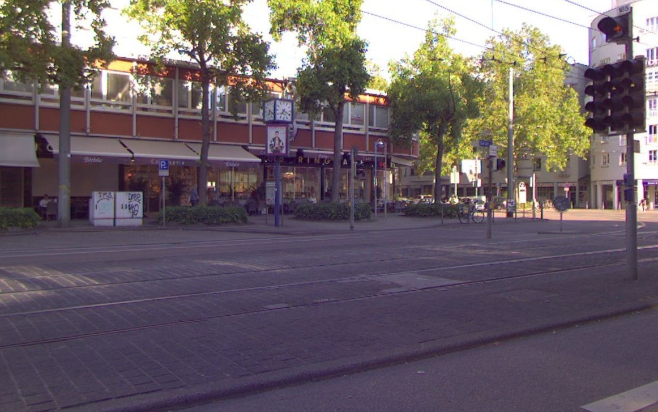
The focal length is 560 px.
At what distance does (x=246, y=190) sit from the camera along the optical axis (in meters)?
36.9

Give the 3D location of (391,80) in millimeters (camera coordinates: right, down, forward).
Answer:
(3926, -7621, 35313)

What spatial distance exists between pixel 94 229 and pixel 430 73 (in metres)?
22.8

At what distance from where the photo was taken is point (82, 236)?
18891mm

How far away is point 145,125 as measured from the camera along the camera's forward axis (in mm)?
28159

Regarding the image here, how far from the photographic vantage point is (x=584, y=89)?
30.8 ft

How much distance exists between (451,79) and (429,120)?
180 inches

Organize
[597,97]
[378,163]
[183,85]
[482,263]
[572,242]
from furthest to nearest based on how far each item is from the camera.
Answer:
[378,163] → [183,85] → [572,242] → [482,263] → [597,97]

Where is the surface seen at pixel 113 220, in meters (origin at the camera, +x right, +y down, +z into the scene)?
(-9.13, 0.58, 23.23)

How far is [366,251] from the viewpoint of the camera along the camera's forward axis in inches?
507

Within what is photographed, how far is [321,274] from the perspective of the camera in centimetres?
925

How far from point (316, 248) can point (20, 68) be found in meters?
15.2

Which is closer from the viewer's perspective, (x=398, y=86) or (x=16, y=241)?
(x=16, y=241)

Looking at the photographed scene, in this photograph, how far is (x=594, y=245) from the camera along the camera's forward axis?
1475 cm

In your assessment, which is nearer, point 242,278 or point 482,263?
point 242,278

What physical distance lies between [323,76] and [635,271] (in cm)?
2120

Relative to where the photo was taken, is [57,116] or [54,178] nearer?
[57,116]

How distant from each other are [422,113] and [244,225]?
691 inches

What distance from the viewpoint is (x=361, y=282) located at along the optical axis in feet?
27.7

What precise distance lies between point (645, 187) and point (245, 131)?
180ft

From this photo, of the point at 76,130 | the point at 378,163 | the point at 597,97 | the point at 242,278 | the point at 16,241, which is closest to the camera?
the point at 242,278

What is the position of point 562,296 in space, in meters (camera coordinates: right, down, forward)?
(3.05, 1.13, 7.46)

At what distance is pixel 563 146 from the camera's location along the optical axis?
78.9 metres
